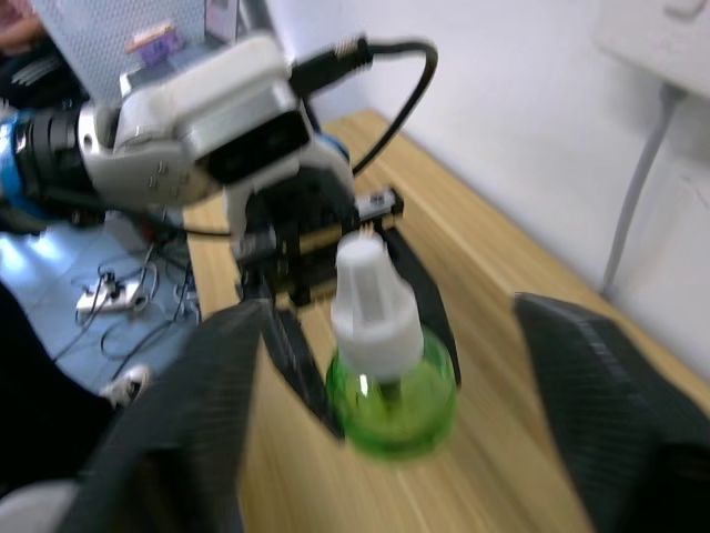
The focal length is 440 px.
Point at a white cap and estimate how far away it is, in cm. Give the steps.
Pixel: (373, 313)
Endpoints: (332, 314), (414, 298)
Apparent span = sqrt((414 - 332)^2 + (314 - 298)^2) = 84 px
Real span: about 2.4 cm
Depth = focal length * real span / apparent span = 440 * 2.4 / 84 = 12.6 cm
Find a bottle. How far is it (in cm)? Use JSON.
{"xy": [391, 383], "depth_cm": 13.0}
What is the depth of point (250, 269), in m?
0.179
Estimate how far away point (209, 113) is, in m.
0.137
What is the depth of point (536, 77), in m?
0.297
